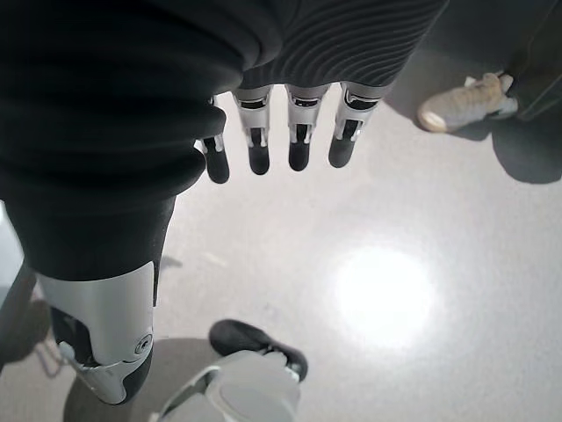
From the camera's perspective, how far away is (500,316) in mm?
560

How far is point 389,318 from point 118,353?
588 mm

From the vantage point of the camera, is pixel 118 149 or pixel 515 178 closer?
pixel 118 149

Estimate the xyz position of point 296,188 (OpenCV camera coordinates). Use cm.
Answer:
(4.5, -5.8, 63.8)

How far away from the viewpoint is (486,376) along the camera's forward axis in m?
0.53

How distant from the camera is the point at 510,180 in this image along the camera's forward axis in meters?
0.65

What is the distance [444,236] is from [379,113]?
339 millimetres

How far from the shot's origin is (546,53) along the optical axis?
471mm

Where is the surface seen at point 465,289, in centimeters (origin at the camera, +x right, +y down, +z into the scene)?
(40.1, 16.3, 57.4)

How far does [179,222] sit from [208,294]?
0.17m

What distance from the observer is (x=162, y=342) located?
54.5cm

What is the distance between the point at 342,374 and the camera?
528mm

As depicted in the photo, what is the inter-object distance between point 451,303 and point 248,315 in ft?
1.39

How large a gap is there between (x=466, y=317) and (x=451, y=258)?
4.85 inches

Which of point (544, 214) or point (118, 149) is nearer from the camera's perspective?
point (118, 149)

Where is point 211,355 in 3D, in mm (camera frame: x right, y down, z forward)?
(-132, 284, 539)

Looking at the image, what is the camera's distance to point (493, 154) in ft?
2.19

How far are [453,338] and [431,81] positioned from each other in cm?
63.9

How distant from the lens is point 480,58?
75.4 centimetres

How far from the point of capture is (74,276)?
2.03 inches

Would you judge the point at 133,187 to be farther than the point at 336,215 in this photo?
No

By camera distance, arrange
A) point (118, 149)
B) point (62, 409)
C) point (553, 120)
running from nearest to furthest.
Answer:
point (118, 149) → point (62, 409) → point (553, 120)

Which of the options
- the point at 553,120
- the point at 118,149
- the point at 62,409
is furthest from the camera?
the point at 553,120
